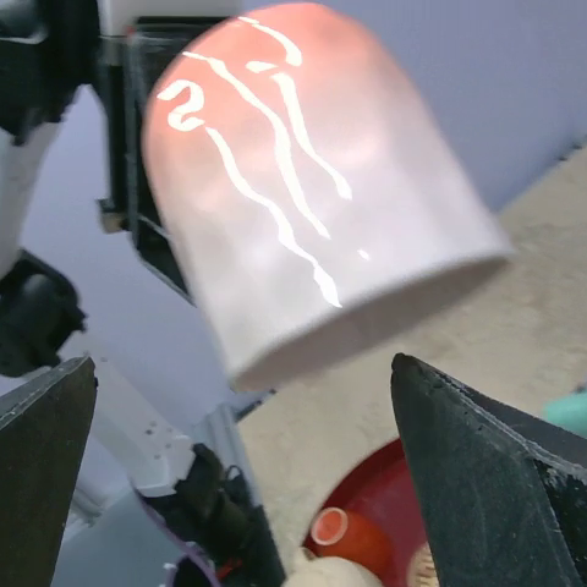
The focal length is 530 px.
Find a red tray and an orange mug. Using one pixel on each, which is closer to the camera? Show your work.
Red tray: at (373, 492), depth: about 57.8 cm
Orange mug: at (347, 537), depth: about 50.0 cm
Depths: 50.0 < 57.8
Answer: orange mug
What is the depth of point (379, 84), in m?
0.13
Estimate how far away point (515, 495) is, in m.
0.08
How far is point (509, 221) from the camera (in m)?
0.80
